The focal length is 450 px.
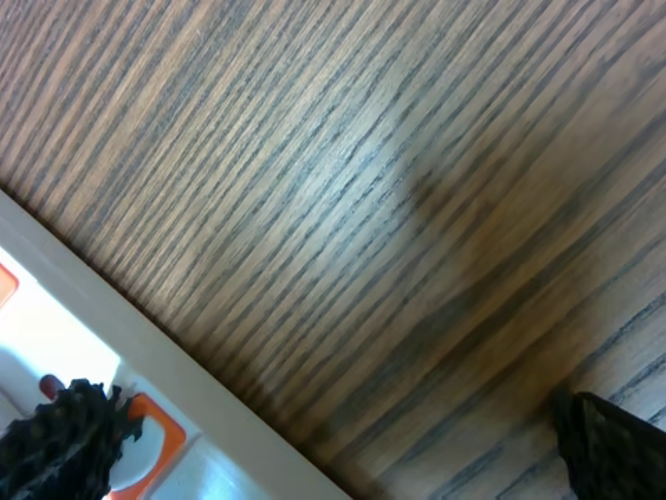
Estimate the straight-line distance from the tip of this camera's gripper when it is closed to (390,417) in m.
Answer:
0.020

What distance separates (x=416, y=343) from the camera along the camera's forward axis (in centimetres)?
10.6

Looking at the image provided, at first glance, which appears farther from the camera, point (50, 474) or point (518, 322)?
point (518, 322)

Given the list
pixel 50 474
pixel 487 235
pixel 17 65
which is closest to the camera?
pixel 50 474

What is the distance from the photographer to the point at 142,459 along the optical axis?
0.338 ft

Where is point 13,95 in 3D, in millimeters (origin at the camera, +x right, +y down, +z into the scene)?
(-90, -43, 128)

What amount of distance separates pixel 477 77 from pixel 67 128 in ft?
0.354

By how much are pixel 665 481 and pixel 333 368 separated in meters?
0.069

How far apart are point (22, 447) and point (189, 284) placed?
0.056 metres

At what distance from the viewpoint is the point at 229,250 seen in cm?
11.6

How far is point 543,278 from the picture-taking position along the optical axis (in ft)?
0.317

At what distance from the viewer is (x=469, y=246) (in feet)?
0.328

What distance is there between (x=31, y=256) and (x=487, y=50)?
119mm

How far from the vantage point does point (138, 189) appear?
0.121 meters

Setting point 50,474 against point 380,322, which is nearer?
point 50,474

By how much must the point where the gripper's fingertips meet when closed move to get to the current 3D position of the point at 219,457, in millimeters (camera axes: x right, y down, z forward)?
(-28, 12, 7)

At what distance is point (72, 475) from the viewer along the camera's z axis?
8.3cm

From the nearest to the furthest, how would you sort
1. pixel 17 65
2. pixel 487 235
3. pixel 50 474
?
pixel 50 474 < pixel 487 235 < pixel 17 65

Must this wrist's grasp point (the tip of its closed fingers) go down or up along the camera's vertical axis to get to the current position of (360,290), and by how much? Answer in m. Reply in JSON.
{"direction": "up", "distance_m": 0.025}

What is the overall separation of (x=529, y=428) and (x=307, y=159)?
8.1 centimetres

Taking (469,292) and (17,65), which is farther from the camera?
(17,65)

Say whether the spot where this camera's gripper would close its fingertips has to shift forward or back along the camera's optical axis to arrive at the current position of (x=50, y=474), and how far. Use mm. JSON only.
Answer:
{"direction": "back", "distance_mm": 20}

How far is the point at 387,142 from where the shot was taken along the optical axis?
4.01 inches

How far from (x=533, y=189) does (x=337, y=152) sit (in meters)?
0.044

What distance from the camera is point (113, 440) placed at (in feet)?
0.304

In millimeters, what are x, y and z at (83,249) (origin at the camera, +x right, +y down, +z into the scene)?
(-70, 0, 128)

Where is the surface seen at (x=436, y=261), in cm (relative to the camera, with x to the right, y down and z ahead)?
(2.4, 0.3, 10.2)
